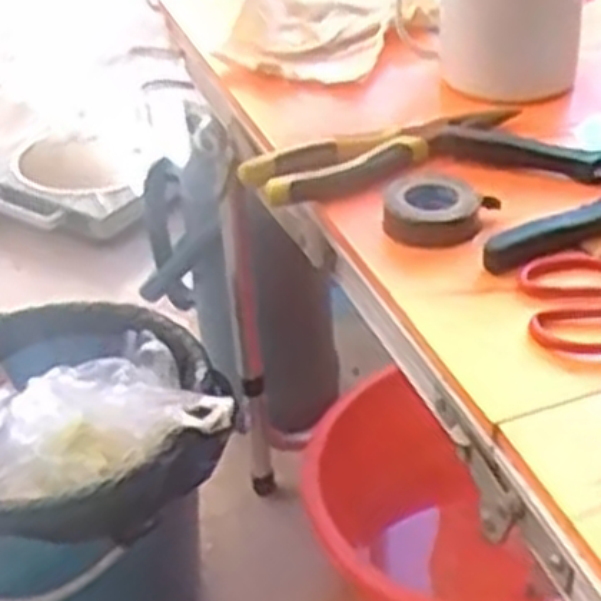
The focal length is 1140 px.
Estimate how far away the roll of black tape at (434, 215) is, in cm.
62.9
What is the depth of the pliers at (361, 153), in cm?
68.8
